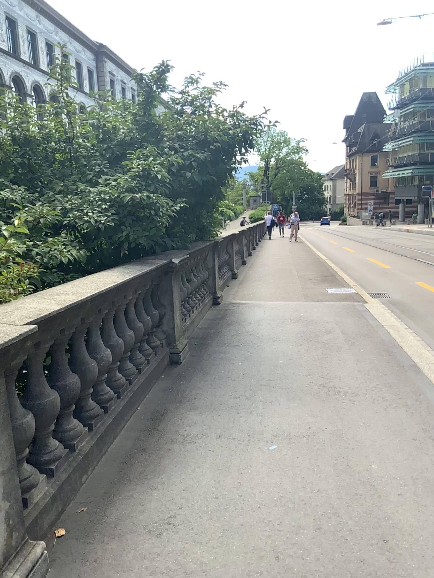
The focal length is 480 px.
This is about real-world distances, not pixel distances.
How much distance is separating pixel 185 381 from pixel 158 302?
79 cm

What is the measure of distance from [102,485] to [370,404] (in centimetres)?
202

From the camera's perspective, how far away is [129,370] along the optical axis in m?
3.69

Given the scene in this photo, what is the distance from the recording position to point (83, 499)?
96.3 inches

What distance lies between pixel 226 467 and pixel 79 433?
85cm

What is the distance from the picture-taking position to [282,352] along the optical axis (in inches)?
189

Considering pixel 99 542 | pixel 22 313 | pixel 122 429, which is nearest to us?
pixel 22 313

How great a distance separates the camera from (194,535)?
2.16 meters

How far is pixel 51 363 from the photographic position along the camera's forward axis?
242cm

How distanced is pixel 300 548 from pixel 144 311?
94.5 inches

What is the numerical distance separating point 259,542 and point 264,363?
8.11 feet

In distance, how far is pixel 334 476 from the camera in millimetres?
2641

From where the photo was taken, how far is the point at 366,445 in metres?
2.98

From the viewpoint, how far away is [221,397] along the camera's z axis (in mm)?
3754

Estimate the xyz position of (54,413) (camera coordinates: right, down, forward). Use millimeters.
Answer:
(-817, 660, 2428)

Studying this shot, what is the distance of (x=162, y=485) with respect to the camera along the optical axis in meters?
2.56

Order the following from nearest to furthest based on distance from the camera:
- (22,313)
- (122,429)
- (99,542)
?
(22,313) < (99,542) < (122,429)

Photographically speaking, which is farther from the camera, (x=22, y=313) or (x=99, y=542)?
(x=99, y=542)

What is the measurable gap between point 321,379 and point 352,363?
19.8 inches

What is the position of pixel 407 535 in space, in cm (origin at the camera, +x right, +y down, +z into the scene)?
(87, 115, 218)

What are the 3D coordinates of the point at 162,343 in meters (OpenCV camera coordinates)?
(-0.51, 0.58, 4.57)

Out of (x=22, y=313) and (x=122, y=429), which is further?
(x=122, y=429)
